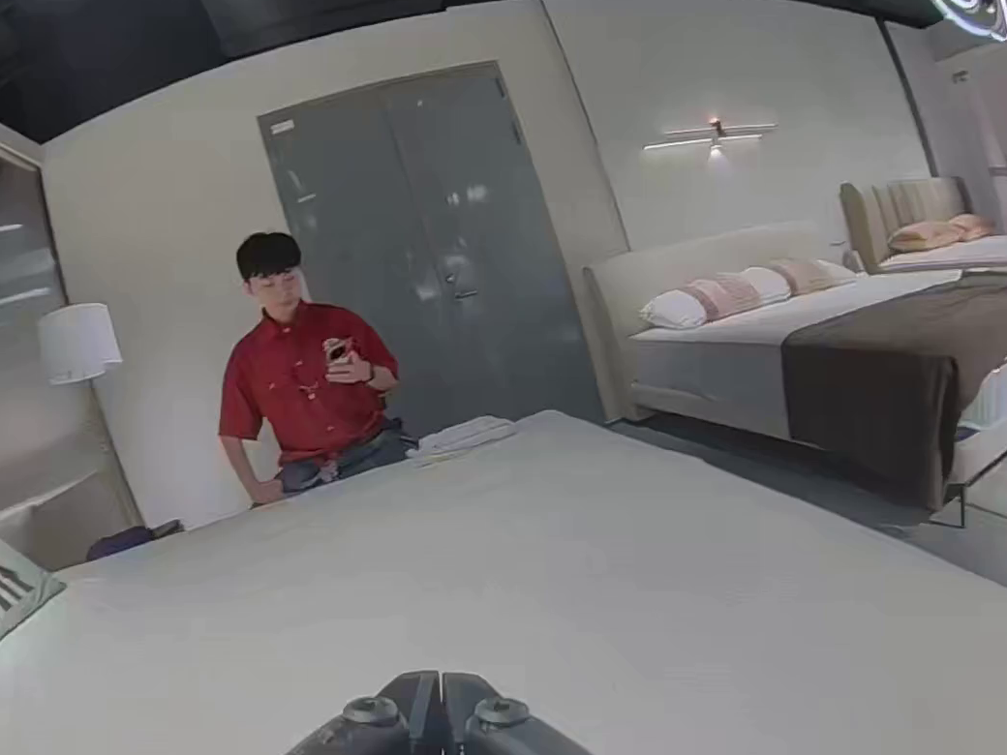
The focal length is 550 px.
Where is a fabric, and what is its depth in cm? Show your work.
Location: (276, 380)
Edge pixels: (229, 358), (382, 410)
Span in pixels = √((382 - 229)² + (410 - 358)²) = 162 px
True span ≈ 53.2 cm
Depth = focal length × true span / span in pixels = 550 × 53.2 / 162 = 180.6 cm
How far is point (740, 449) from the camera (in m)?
2.190
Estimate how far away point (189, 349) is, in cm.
280.7
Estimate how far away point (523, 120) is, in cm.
284.9
